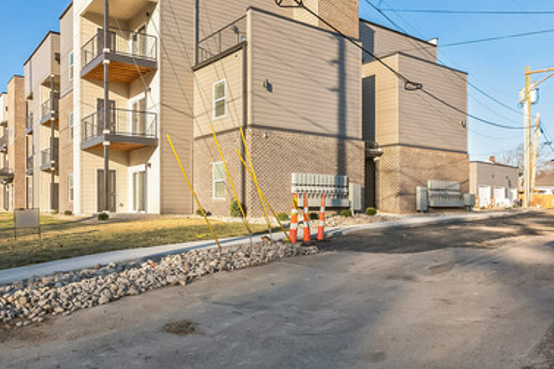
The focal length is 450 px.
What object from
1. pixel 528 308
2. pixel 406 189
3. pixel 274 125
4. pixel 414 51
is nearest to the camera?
pixel 528 308

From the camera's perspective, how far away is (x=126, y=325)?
15.6ft

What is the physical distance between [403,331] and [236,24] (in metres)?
19.6

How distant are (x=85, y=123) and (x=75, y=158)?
7.04 ft

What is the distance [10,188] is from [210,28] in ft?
95.7

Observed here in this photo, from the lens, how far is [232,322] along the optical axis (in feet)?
16.2

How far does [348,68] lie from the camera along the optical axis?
22072 millimetres

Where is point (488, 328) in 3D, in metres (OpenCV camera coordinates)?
(2.04, 1.43, 4.78)

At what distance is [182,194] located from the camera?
21.0 m

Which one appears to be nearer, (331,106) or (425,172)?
(331,106)

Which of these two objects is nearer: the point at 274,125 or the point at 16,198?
the point at 274,125

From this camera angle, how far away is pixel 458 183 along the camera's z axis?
2704 centimetres

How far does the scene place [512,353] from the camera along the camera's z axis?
160 inches

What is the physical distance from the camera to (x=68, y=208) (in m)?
25.0

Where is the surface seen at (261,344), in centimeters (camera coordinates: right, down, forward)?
(-16, 153, 424)

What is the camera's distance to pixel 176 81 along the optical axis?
2096cm

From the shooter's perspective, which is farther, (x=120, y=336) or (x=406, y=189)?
(x=406, y=189)

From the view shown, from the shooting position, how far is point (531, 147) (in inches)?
1306

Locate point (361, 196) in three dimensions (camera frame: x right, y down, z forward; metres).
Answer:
(3.80, 0.61, 21.94)

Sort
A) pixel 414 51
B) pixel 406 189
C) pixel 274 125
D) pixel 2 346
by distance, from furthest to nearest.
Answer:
pixel 414 51 → pixel 406 189 → pixel 274 125 → pixel 2 346

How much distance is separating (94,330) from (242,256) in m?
4.14

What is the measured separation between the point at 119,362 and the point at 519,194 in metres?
50.2

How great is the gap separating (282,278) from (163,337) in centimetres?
305
